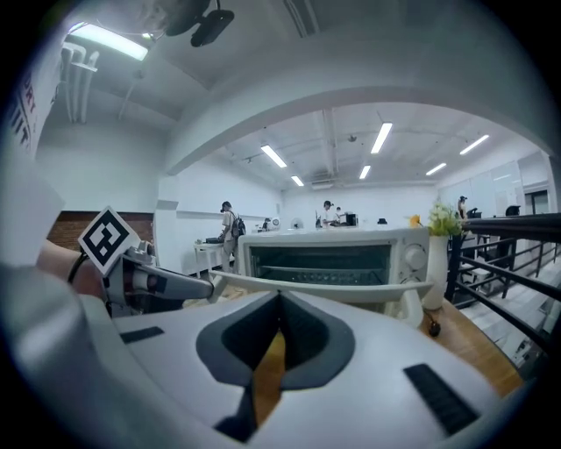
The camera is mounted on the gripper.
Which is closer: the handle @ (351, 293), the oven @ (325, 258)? handle
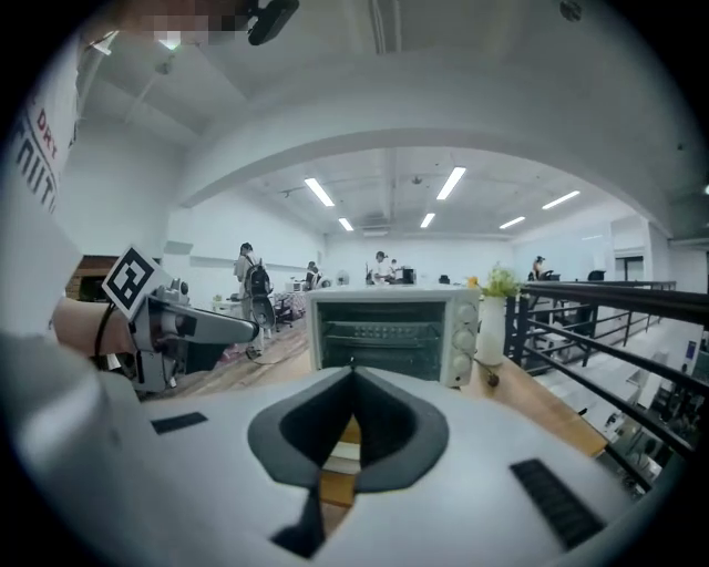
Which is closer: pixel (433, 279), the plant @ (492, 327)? plant @ (492, 327)
